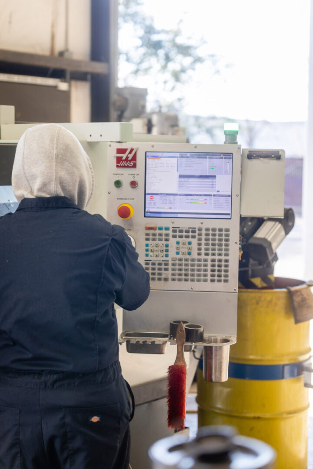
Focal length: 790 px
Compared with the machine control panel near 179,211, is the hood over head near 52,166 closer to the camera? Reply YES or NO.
YES
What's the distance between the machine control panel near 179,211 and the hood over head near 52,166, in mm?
about 572 millimetres
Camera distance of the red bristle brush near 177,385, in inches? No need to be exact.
about 103 inches
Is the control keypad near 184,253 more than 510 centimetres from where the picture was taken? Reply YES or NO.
NO
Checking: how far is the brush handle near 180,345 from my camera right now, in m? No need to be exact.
about 2.70 metres
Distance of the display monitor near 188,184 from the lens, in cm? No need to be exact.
about 279 centimetres
